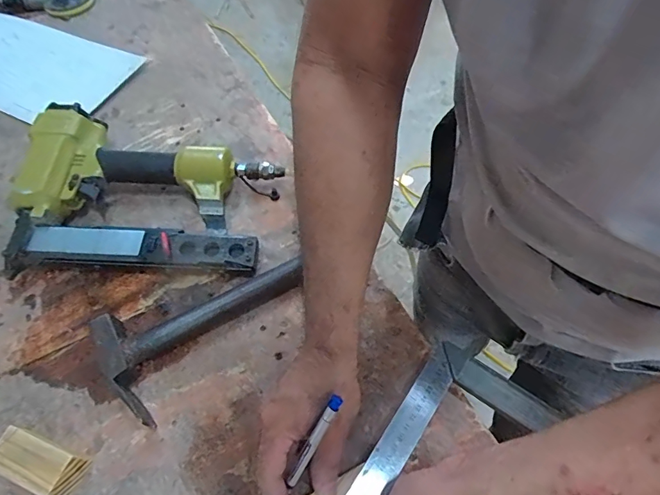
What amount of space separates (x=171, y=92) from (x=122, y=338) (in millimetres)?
417

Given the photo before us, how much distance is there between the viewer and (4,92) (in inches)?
26.02

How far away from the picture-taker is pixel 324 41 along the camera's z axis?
30.1 cm

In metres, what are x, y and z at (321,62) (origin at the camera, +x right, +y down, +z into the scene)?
(-0.007, -0.132, 0.312)

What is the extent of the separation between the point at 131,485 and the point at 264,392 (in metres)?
0.144

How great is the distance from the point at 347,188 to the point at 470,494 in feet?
0.728

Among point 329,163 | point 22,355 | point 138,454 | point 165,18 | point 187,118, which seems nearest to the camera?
point 329,163

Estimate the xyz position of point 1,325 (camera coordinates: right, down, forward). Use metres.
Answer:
(-0.365, 0.086, 0.477)

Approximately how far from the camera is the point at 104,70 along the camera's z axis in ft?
2.259

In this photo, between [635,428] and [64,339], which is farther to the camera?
[64,339]

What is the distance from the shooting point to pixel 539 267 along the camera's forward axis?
314 millimetres

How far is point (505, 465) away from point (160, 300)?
385 millimetres

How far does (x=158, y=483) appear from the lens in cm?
39.9

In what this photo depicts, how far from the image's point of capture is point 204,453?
0.412 meters

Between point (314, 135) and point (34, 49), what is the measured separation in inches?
27.24

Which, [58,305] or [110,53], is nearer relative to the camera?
[58,305]

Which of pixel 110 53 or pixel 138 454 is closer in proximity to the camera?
pixel 138 454

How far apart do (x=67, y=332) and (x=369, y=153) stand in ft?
1.268

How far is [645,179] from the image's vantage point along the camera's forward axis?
193mm

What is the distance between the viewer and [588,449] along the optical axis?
0.251 m

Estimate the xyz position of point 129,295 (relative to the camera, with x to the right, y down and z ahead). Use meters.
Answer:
(-0.231, 0.055, 0.497)

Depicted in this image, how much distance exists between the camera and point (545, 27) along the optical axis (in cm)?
19.5

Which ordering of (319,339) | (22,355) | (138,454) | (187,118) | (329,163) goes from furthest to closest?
(187,118) → (22,355) → (138,454) → (319,339) → (329,163)
